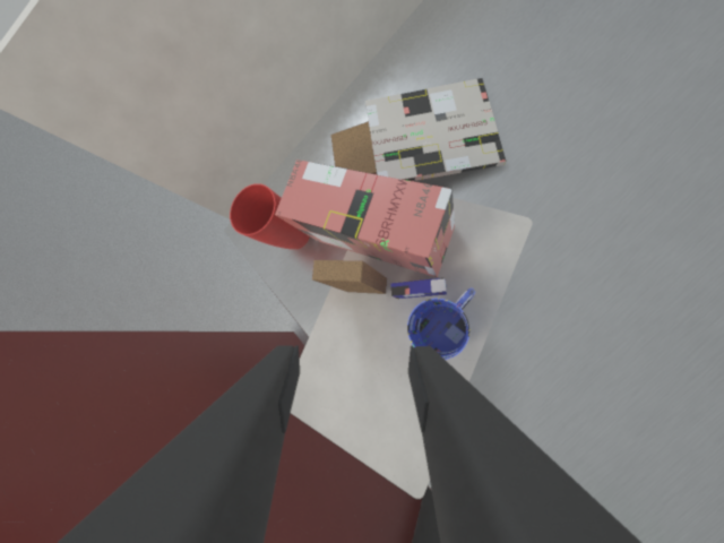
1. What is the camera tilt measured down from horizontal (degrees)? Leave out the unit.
68
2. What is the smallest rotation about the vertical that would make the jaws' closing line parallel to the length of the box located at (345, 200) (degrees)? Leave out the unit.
21
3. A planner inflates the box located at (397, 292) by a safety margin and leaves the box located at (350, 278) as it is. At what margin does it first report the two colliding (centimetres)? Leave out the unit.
1.7
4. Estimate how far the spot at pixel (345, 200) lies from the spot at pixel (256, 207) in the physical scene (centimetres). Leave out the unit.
19.3
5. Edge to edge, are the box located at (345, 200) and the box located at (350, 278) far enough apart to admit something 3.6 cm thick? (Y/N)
N.
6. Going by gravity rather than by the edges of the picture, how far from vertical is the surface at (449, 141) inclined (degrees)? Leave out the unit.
77
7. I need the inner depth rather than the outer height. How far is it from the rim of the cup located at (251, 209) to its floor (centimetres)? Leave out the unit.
12.7
